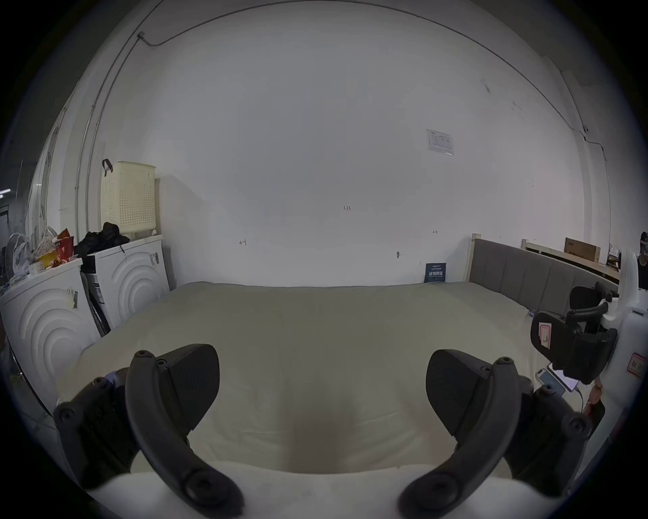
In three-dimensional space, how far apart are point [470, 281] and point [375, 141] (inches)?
About 45.4 inches.
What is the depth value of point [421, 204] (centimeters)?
About 110.5 centimeters.
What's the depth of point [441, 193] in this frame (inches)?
About 42.8 inches.
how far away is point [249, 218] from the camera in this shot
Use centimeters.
About 109.8 centimeters.
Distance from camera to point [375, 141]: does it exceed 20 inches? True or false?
True.
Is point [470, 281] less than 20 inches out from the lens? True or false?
False.
